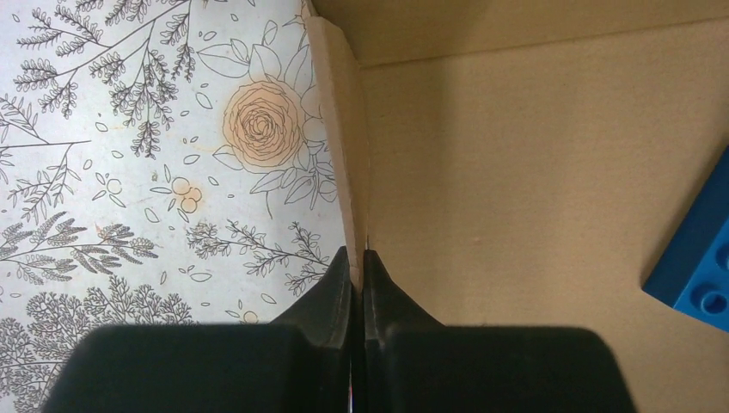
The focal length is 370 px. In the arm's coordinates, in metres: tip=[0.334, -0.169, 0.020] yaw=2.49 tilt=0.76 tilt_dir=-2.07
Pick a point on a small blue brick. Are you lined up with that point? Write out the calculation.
Small blue brick: at (687, 283)
Going straight down, the gripper lands at: (366, 247)
Offset right in the image ≈ 0.119 m
Offset up in the image ≈ -0.006 m
Image right, in the arm's axes = (cos(yaw), sin(yaw)) = (cos(2.49), sin(2.49)) = (-0.795, 0.606)
Image up, in the arm's axes = (-sin(yaw), cos(yaw)) = (-0.606, -0.795)
Move = offset right × image right + offset up × image up = 0.119 × (-0.795, 0.606) + (-0.006) × (-0.606, -0.795) = (-0.091, 0.077) m
Target = tip + move = (0.334, -0.169) + (-0.091, 0.077) = (0.243, -0.092) m
Length of the move = √((-0.091)² + 0.077²) = 0.119 m
Lined up (within 0.02 m)? 0.119 ≥ 0.02, so no
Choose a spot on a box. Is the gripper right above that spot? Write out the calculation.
Box: at (524, 115)
Going straight down, the gripper lands at: (366, 247)
Offset right in the image ≈ 0.063 m
Offset up in the image ≈ 0.056 m
Image right, in the arm's axes = (cos(yaw), sin(yaw)) = (cos(2.49), sin(2.49)) = (-0.795, 0.606)
Image up, in the arm's axes = (-sin(yaw), cos(yaw)) = (-0.606, -0.795)
Move = offset right × image right + offset up × image up = 0.063 × (-0.795, 0.606) + 0.056 × (-0.606, -0.795) = (-0.084, -0.006) m
Target = tip + move = (0.334, -0.169) + (-0.084, -0.006) = (0.250, -0.175) m
Length of the move = √((-0.084)² + (-0.006)²) = 0.084 m
Lined up (within 0.02 m)? 0.084 ≥ 0.02, so no
